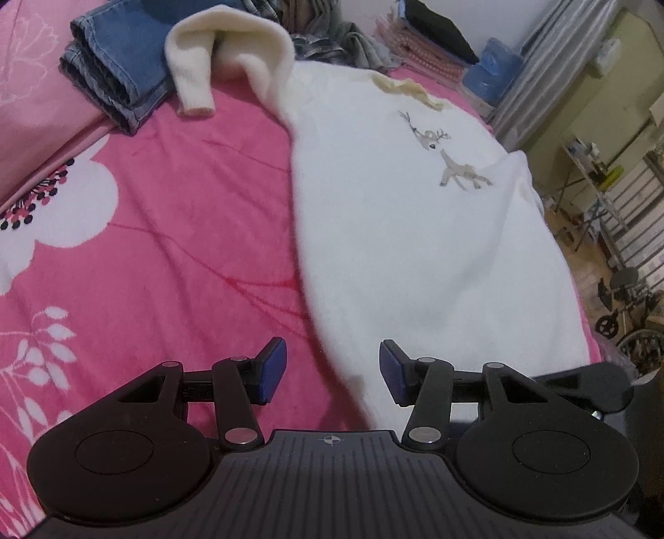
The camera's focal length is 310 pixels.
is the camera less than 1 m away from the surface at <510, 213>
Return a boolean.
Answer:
True
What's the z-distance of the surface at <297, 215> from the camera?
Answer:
0.254 m.
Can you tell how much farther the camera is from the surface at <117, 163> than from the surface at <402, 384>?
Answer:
0.114 m.
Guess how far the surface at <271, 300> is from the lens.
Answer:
0.222 m.
